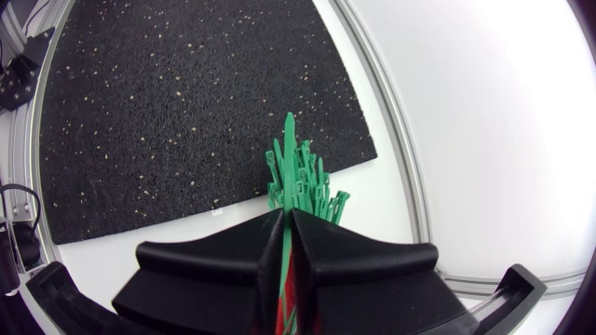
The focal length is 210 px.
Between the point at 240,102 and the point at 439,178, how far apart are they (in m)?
0.438

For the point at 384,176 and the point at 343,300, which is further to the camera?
the point at 384,176

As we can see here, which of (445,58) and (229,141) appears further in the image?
(445,58)

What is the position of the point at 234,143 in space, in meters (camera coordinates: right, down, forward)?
(-0.075, -0.018, 0.282)

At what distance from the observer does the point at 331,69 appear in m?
0.392

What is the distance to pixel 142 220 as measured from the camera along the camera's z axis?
20.9cm

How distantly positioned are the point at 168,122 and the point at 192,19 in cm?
20.1

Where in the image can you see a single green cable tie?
(290,154)

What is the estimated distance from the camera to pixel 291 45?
36.3 cm

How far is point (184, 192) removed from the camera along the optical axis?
241mm

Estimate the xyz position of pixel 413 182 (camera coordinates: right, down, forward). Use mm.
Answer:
(277, 58, 415)

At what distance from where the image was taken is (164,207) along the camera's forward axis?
22.5 cm

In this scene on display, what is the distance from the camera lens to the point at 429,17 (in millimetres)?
301

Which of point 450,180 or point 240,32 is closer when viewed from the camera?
point 240,32

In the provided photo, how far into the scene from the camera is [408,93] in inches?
16.53

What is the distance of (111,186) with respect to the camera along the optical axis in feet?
0.647

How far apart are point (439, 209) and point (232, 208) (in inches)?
17.73

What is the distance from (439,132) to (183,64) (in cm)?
50.0
